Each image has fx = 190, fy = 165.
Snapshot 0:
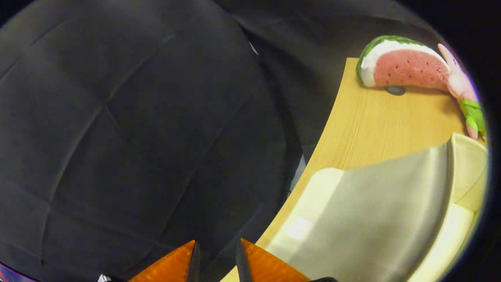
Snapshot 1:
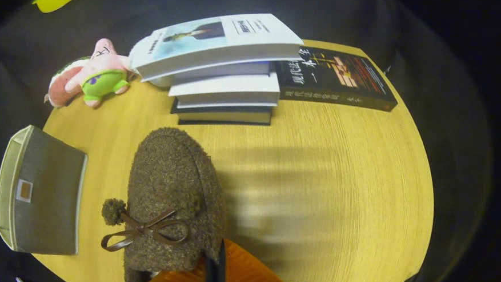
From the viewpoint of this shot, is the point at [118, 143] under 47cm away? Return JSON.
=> {"estimate": true}
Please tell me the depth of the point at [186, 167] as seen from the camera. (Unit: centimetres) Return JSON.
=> {"estimate_cm": 12.4}
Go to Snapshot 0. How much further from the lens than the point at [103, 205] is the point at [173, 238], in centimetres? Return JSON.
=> {"estimate_cm": 16.9}
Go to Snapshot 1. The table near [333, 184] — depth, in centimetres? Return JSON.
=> {"estimate_cm": 27.5}
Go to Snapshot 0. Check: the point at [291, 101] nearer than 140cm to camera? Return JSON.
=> {"estimate": true}
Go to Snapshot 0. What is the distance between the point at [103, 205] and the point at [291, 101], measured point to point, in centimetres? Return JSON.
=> {"estimate_cm": 87.3}
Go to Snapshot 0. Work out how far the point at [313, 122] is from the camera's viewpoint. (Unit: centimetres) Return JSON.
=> {"estimate_cm": 89.8}
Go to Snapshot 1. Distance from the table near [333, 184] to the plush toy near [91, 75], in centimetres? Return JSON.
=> {"estimate_cm": 58.3}
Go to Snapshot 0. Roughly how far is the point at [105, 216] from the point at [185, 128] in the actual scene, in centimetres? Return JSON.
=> {"estimate_cm": 39.6}
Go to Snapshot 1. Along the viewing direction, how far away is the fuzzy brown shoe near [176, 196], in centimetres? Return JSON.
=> {"estimate_cm": 10.9}
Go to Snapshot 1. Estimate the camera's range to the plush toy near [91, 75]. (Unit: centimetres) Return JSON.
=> {"estimate_cm": 31.4}
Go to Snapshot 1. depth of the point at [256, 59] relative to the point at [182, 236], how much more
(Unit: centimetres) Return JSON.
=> {"estimate_cm": 15.4}
